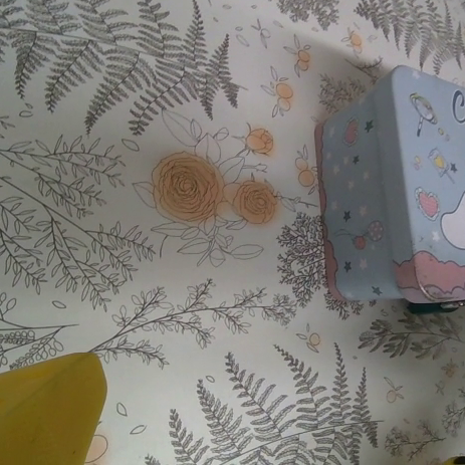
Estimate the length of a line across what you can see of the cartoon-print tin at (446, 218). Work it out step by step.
Real size ≈ 12.7 cm
Opposite edges: (435, 77), (453, 300)
Size in pixels = sqrt((453 - 435)^2 + (300 - 77)^2) = 224 px
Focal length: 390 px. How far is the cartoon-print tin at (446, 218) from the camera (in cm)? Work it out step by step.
Depth = focal length * real size / size in pixels = 390 * 12.7 / 224 = 22.1 cm
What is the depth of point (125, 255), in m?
0.190
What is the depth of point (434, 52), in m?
0.372
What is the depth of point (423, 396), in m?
0.276
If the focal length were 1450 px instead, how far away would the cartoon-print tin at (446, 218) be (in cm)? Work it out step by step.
Depth = focal length * real size / size in pixels = 1450 * 12.7 / 224 = 82.2 cm
